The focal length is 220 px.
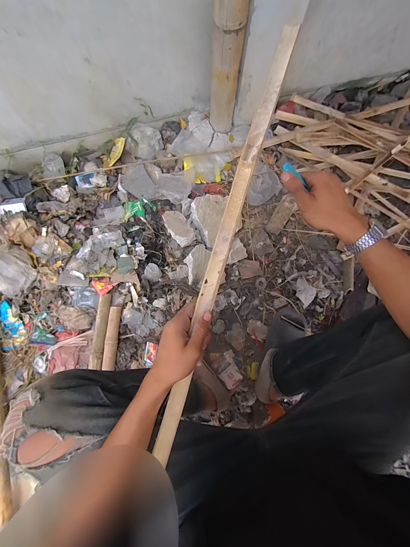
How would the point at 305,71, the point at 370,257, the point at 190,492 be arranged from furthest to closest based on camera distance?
the point at 305,71 > the point at 190,492 > the point at 370,257

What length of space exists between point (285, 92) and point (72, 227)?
1007mm

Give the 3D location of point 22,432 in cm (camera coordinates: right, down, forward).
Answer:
(-25.3, 22.0, 30.6)

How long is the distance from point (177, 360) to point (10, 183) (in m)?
0.95

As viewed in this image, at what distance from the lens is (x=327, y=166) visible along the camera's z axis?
2.868 feet

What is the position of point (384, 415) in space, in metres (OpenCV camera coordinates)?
(0.308, 0.244, 0.380)

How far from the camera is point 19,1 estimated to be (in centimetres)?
52.0

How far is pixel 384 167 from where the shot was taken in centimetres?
88.2

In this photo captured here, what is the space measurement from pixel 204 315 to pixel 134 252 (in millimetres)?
568

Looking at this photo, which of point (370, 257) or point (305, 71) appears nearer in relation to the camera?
point (370, 257)

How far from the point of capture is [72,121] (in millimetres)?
822

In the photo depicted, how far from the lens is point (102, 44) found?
0.64 meters

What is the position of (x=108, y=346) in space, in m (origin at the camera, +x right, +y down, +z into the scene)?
(-0.320, 0.241, 0.734)

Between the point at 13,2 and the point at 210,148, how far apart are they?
0.62 meters

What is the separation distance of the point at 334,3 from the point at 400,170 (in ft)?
2.02

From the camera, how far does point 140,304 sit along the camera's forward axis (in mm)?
782

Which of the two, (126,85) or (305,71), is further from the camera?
(305,71)

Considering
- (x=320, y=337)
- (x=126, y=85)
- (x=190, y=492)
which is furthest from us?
(x=126, y=85)

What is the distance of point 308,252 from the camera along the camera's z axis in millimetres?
816

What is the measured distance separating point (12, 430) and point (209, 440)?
1.060 ft

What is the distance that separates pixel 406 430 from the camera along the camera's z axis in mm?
359

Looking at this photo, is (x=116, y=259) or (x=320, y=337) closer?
(x=320, y=337)

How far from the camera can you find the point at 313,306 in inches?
31.60
